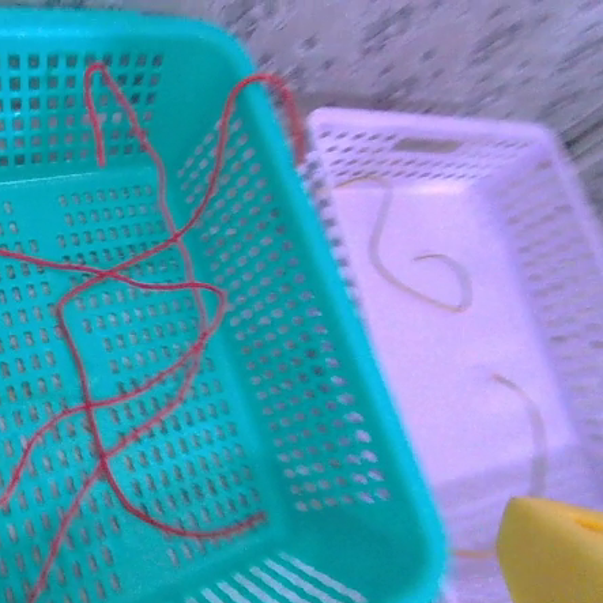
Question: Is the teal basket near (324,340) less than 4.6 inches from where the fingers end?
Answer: No.

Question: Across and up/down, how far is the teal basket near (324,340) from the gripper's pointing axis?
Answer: Right 2.1 inches and down 2.5 inches.

